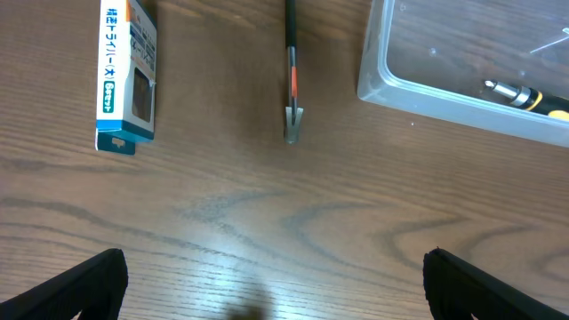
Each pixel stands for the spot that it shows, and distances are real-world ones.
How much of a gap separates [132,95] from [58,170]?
0.438 ft

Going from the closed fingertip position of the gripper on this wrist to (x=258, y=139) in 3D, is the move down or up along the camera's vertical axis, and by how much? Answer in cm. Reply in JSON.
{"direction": "up", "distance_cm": 5.8}

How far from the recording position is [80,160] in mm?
307

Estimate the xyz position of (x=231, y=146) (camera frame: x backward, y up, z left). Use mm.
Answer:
(-323, 16, 62)

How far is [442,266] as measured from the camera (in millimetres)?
87

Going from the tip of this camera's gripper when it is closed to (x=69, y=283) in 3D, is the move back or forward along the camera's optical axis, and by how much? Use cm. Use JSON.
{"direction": "back", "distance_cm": 2.7}

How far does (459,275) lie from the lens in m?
0.079

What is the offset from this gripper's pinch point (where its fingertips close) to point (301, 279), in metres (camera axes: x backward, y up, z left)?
(-0.226, -0.099, -0.018)

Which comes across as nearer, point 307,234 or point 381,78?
point 381,78

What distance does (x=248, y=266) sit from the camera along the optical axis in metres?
0.317

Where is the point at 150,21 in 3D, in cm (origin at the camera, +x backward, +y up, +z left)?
(-30.1, 14.6, 14.3)

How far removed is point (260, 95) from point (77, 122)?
0.199m

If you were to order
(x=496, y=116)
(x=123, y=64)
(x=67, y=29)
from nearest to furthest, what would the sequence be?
(x=123, y=64) < (x=496, y=116) < (x=67, y=29)

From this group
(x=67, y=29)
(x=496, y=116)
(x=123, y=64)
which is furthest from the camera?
(x=67, y=29)

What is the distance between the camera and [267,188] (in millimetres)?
324

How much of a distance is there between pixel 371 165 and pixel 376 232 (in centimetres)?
7.7

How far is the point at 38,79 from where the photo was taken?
0.308 meters

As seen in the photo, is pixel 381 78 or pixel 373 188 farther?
pixel 373 188

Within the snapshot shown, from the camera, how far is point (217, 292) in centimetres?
31.2

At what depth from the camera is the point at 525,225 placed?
0.349m

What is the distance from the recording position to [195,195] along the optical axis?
31.6cm

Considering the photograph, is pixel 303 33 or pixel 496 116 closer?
pixel 496 116

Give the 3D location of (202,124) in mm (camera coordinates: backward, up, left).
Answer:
(-321, 41, 94)

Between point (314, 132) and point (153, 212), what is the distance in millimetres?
198

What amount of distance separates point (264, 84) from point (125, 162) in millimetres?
174

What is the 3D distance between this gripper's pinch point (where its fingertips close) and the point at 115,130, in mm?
212

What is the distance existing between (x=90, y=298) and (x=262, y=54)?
30.3cm
